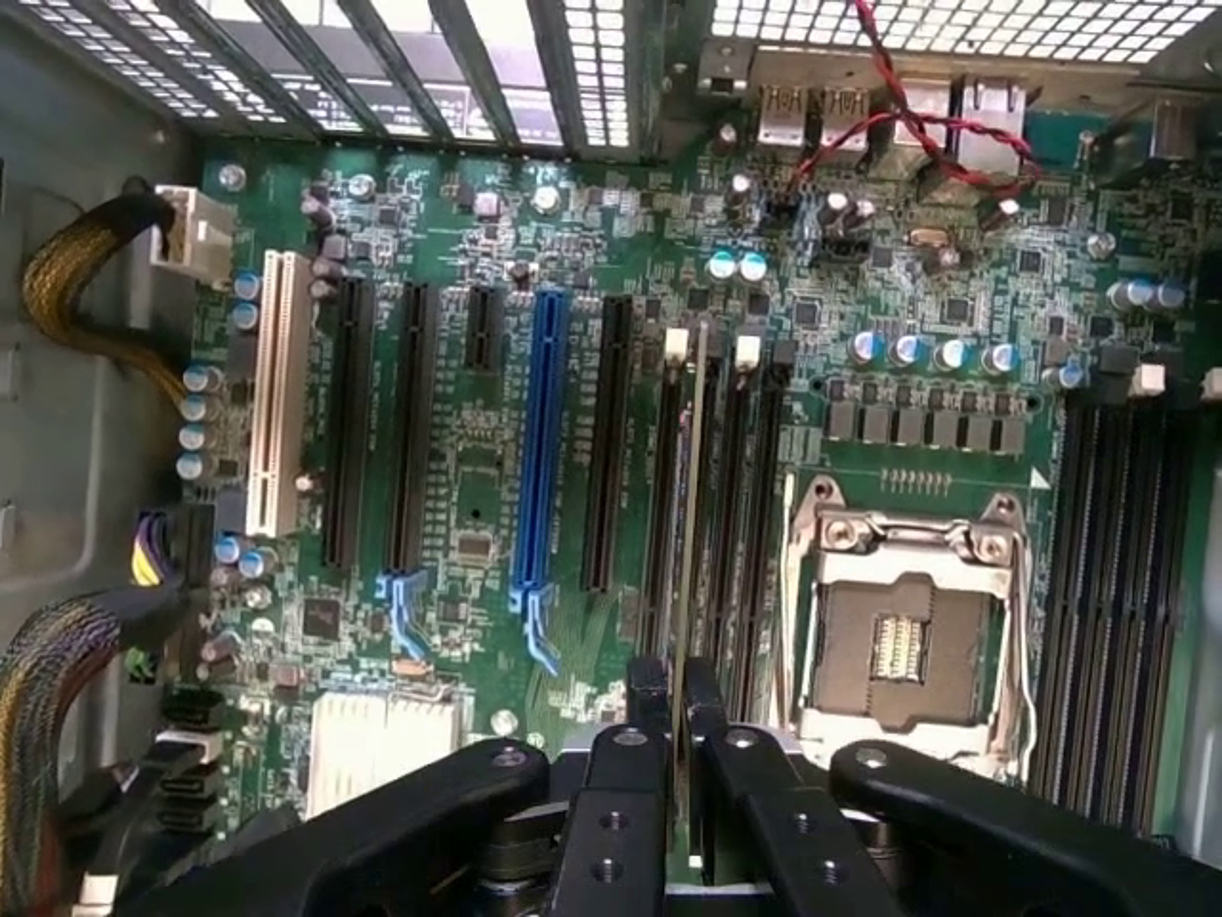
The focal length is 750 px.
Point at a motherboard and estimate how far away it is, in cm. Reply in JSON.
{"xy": [537, 425], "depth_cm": 22.6}
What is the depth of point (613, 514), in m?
0.231
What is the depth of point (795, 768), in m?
0.106
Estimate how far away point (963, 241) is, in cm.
22.9
